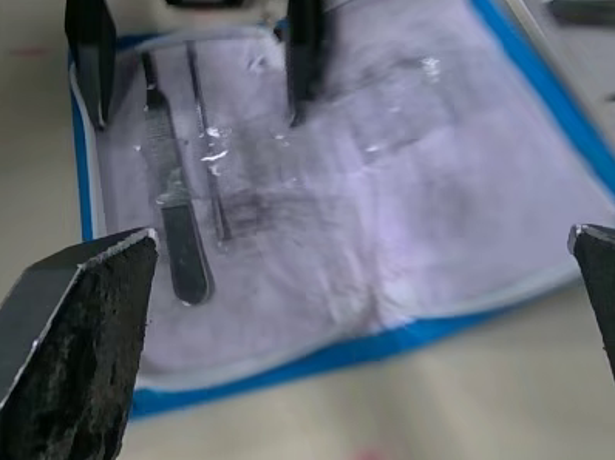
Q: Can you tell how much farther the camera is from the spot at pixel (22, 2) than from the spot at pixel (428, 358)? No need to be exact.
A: 0.08 m.
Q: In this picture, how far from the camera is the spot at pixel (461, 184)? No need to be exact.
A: 0.22 m.
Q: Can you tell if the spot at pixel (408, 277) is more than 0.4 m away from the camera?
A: No.
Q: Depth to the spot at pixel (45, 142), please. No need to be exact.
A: 0.23 m.
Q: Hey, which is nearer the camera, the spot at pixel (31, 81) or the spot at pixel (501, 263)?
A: The spot at pixel (501, 263).
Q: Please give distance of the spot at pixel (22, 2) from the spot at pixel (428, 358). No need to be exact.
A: 0.23 m.
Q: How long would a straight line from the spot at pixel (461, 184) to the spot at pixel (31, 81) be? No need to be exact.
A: 0.18 m.
